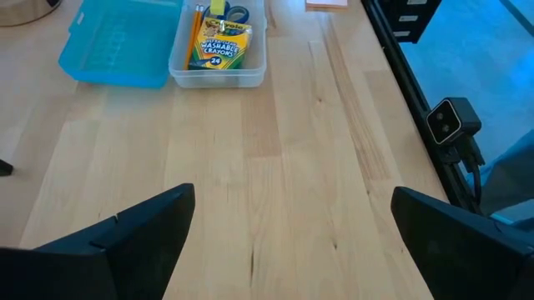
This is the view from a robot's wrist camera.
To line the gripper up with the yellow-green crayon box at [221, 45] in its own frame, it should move 3.1 inches to the left and 2.7 inches up.
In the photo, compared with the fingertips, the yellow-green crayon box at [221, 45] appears higher.
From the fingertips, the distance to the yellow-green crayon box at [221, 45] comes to 13.0 inches.
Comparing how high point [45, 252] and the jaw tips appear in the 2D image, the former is lower.
